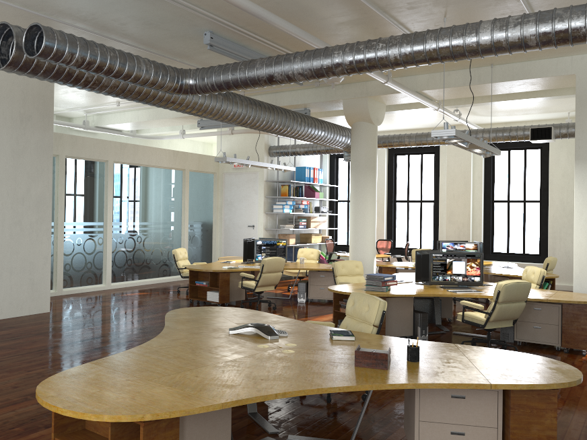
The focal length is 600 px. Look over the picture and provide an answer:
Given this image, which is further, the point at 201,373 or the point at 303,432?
the point at 303,432

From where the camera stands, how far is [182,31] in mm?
8415

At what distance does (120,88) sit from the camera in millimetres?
7315

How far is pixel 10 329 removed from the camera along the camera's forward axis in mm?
8547

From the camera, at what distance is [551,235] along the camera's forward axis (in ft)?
55.7

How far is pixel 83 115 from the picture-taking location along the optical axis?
15.4 m

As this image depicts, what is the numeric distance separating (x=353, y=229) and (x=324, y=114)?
13.4 feet

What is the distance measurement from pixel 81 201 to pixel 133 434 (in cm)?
1024

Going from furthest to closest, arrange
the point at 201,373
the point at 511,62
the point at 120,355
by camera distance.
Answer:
the point at 511,62, the point at 120,355, the point at 201,373

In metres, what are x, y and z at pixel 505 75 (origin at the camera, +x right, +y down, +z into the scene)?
(3.51, -2.45, 10.81)

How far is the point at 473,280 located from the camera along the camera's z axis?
9.74 m

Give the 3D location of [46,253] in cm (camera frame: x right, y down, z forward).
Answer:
(-438, 61, 1009)

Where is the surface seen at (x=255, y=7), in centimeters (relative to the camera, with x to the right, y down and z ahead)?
(-41, -231, 646)

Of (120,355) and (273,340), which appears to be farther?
(273,340)

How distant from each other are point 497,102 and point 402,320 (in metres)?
6.51

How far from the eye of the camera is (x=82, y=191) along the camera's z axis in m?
12.9

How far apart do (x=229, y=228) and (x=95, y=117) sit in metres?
4.93

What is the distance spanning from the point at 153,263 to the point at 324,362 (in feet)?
36.8

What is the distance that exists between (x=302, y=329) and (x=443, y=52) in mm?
3039

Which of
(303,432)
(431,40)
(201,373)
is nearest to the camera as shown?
(201,373)

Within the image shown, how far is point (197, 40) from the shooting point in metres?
8.87

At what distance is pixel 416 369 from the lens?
14.7 ft

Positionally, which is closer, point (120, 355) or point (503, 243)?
point (120, 355)
